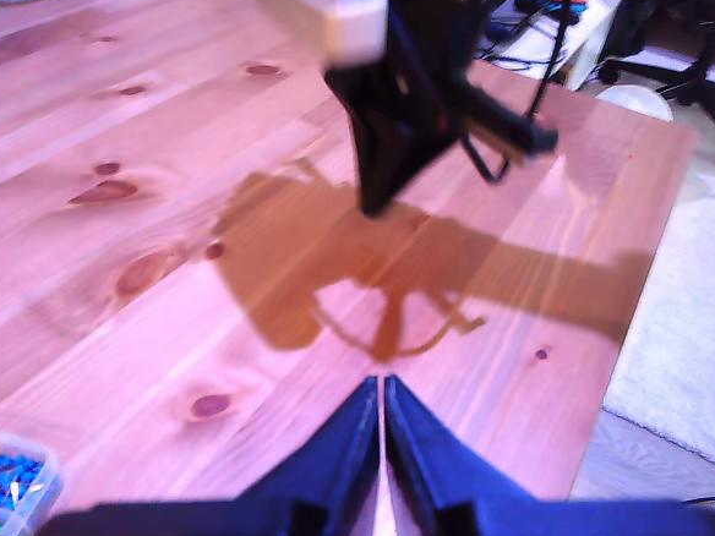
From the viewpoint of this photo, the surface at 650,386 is 100.7 cm away.
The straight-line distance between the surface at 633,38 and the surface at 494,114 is 225.2 cm.
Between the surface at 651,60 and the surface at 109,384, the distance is 252.2 cm.
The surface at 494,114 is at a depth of 23.9 cm.
